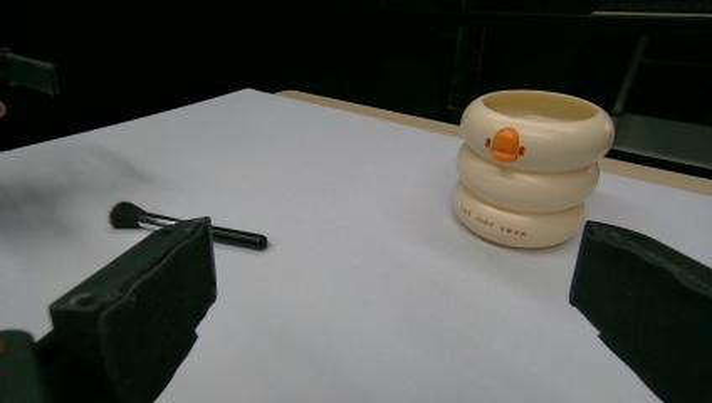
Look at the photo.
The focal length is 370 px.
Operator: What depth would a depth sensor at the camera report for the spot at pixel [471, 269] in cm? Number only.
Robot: 25.9
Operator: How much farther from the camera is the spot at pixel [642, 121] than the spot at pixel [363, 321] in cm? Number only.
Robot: 116.2
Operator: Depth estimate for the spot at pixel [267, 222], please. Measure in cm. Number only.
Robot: 31.8
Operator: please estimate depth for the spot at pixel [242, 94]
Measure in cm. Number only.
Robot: 67.8
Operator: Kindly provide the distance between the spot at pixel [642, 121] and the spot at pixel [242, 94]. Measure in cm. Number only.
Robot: 148.9
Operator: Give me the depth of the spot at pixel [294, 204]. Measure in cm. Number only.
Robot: 34.3
